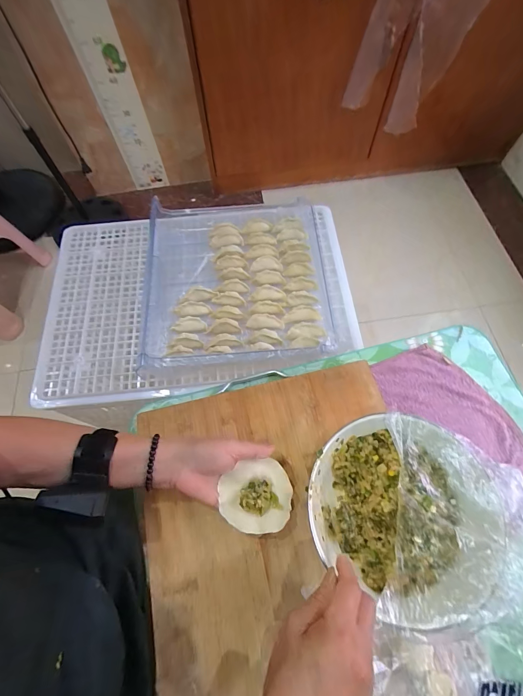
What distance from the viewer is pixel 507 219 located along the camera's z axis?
128.2 centimetres

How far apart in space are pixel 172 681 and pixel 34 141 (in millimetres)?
1210

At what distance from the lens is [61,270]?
71.0 cm

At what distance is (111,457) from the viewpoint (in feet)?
1.10

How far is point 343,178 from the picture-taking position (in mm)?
1380

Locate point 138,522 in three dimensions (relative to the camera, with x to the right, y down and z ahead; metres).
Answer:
(-0.164, 0.232, 0.421)

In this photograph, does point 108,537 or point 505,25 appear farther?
point 505,25

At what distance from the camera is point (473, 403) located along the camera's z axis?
0.48 metres

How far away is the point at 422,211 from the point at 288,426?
1.26 meters

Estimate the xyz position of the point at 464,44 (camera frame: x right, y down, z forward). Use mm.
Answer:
(601, -898, 937)

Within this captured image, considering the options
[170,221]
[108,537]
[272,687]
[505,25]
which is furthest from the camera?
[505,25]

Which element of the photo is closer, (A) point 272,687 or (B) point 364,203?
(A) point 272,687

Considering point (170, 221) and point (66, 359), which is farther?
point (170, 221)

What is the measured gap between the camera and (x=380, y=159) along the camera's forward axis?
130.3 centimetres

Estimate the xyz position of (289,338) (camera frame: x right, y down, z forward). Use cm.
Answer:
(5.6, -1.8, 62.4)

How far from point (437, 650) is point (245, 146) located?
135.0cm

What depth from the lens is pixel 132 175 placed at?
125.4cm

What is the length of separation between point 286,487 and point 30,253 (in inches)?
45.20

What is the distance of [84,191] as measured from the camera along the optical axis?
1.26 m

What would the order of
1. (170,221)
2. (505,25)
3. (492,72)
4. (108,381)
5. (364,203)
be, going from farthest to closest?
(364,203) > (492,72) > (505,25) > (170,221) > (108,381)

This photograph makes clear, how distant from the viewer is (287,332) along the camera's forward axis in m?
0.63

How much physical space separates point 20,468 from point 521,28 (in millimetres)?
1600

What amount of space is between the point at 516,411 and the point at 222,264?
59.2cm
